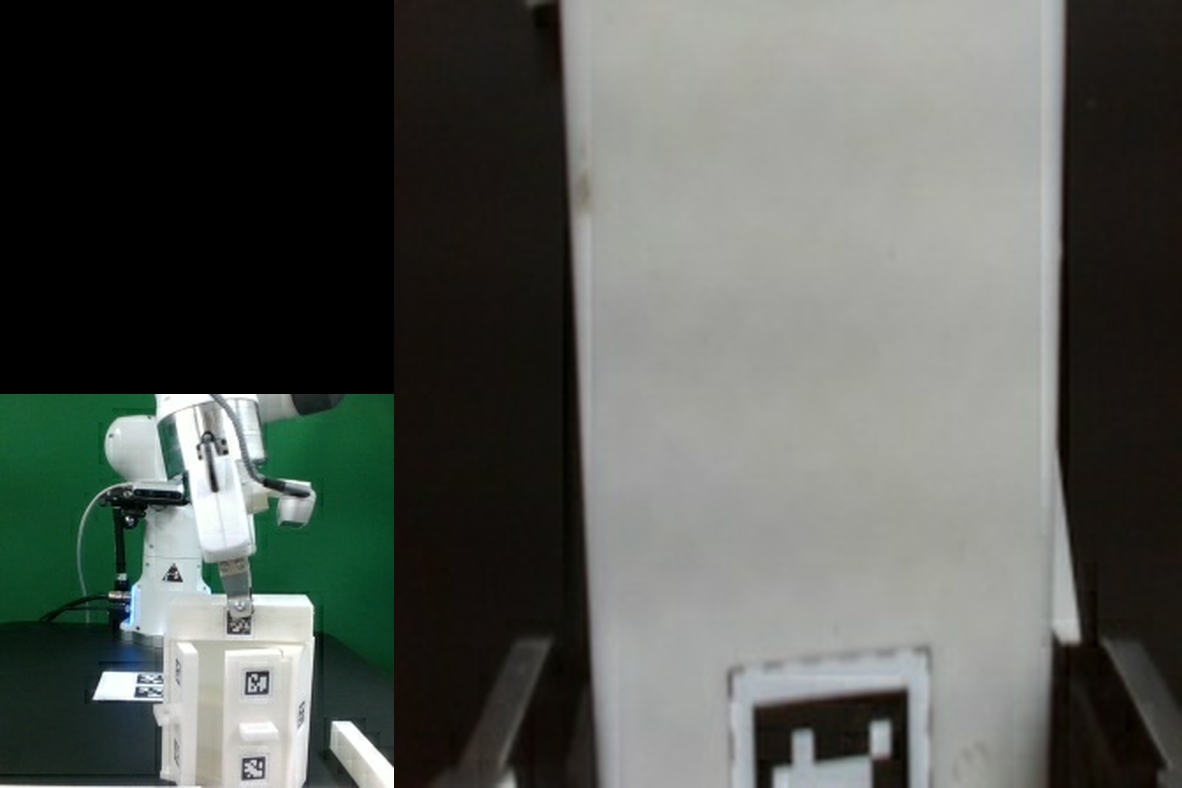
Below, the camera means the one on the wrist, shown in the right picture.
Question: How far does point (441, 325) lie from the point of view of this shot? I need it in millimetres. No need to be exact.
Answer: 228 mm, roughly.

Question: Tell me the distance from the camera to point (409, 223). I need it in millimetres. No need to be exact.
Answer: Somewhere near 225 mm.

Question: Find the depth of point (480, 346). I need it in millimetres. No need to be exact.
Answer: Depth: 229 mm.

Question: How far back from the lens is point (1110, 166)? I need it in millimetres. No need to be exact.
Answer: Approximately 239 mm.

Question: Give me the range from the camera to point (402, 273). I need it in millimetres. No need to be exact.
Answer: Somewhere near 226 mm.

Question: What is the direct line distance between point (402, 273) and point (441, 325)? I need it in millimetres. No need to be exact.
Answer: I get 19 mm.

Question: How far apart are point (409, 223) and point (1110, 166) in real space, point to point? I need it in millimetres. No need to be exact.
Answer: ~291 mm

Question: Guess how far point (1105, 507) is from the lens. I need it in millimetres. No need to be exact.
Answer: Approximately 245 mm.

